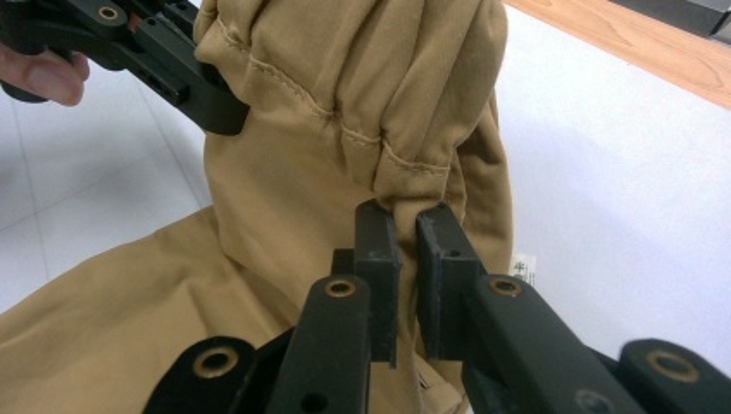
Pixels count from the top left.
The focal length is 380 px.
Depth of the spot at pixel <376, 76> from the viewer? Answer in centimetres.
8.4 cm

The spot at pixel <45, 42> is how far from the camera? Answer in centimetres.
12.3 cm

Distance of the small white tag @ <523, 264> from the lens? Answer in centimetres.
19.1 cm

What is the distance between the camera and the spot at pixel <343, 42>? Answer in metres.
0.083 m

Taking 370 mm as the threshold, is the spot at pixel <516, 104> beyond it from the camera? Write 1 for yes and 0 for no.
0

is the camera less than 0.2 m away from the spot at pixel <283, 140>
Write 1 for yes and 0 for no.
1

